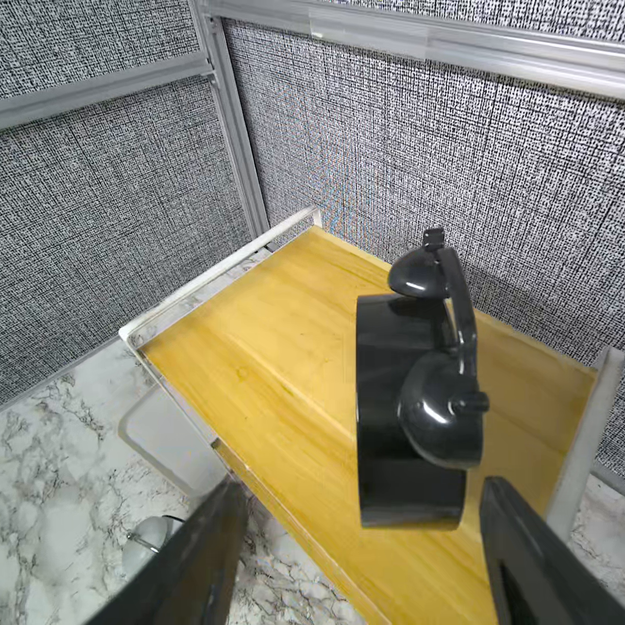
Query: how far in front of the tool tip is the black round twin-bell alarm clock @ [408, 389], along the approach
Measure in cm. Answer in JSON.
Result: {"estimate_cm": 4.2}
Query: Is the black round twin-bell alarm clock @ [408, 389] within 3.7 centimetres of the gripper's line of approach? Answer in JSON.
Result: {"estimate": true}
